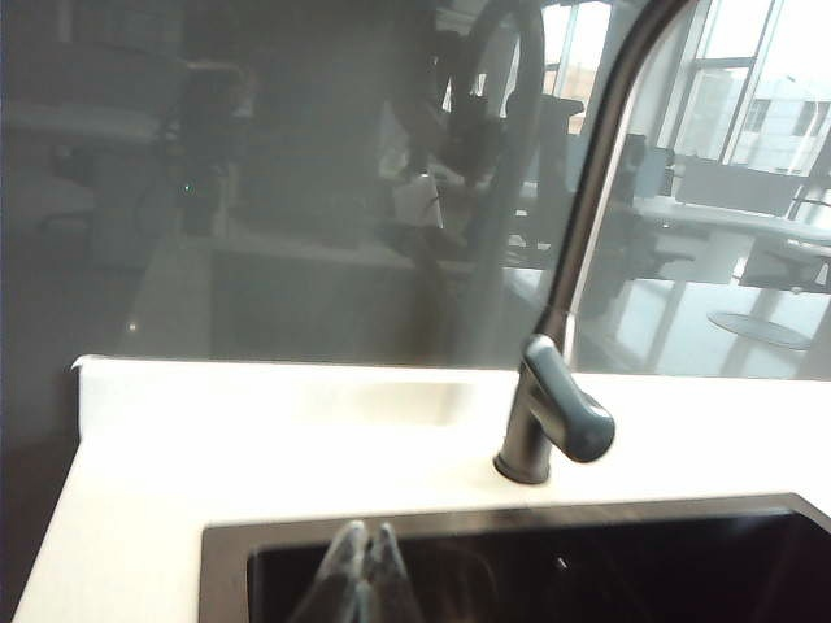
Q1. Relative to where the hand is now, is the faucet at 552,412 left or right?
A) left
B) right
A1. B

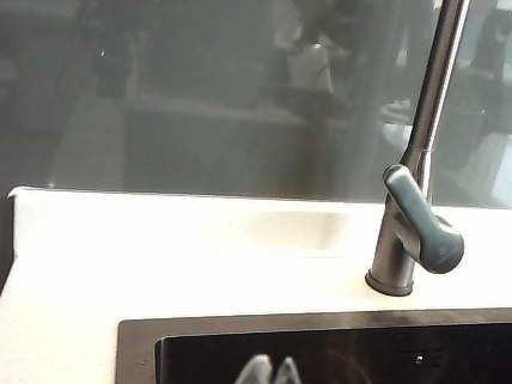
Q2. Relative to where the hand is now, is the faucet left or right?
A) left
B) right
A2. B

